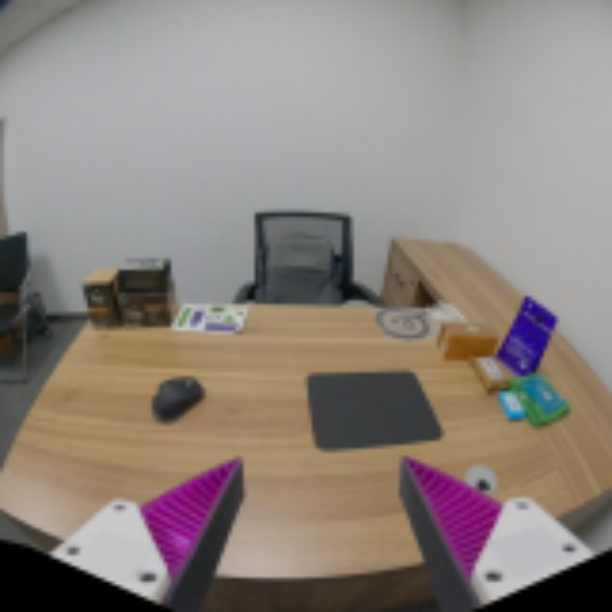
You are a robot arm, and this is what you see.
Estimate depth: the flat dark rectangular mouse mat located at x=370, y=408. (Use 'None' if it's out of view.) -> Depth: 63.7 centimeters.
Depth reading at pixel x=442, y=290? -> 117.1 centimeters.
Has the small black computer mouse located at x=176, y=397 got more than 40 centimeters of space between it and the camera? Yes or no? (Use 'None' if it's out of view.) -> Yes.
